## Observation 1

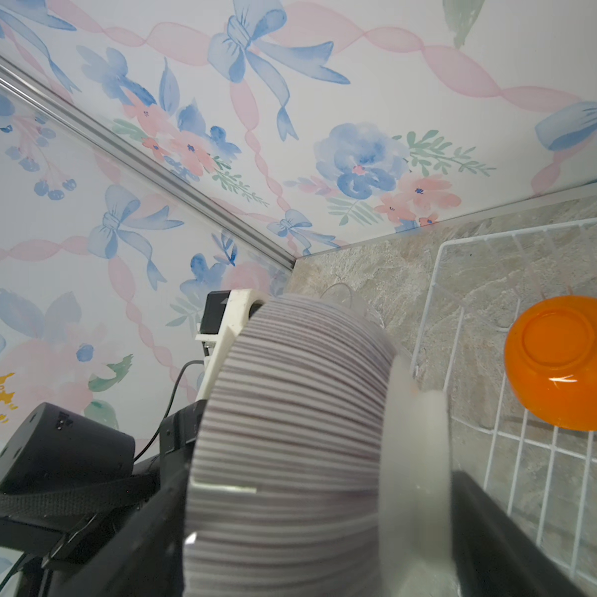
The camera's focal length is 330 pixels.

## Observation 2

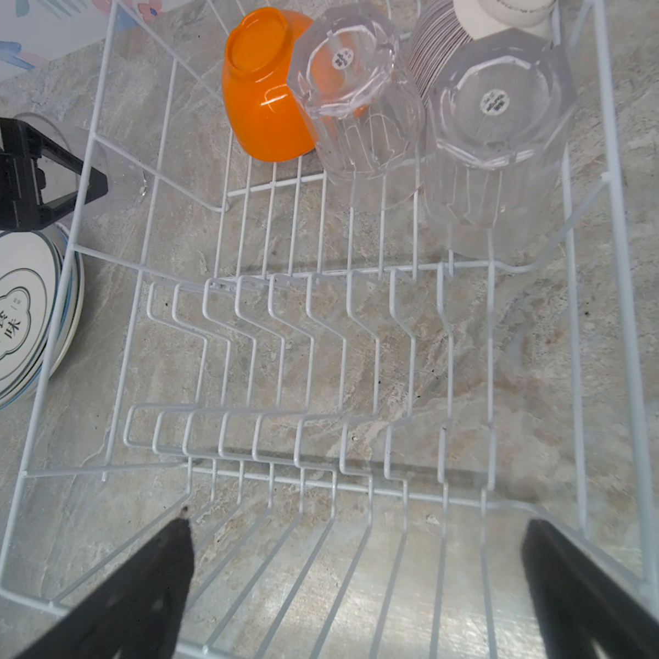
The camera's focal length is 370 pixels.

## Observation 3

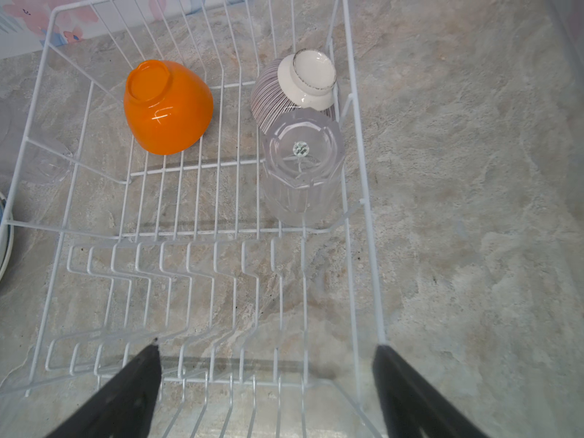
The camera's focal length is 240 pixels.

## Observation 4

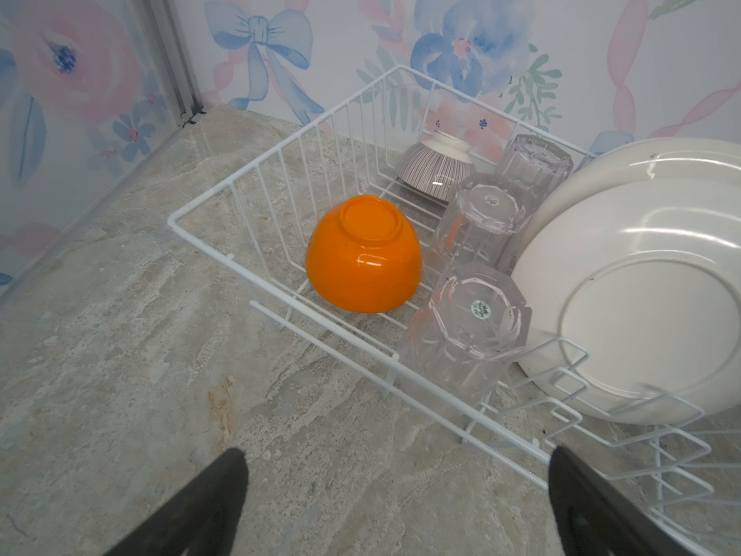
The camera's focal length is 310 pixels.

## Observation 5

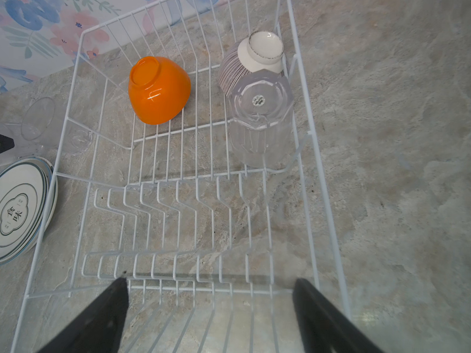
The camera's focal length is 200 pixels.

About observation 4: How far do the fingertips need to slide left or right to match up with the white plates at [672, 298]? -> 193 mm to the right
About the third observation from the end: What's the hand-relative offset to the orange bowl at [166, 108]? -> 112 mm to the left, then 67 mm up, then 248 mm forward
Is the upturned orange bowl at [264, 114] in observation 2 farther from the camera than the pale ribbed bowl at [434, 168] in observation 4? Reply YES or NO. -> NO
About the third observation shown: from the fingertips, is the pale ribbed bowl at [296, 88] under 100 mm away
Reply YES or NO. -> NO
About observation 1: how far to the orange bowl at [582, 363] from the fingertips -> roughly 267 mm
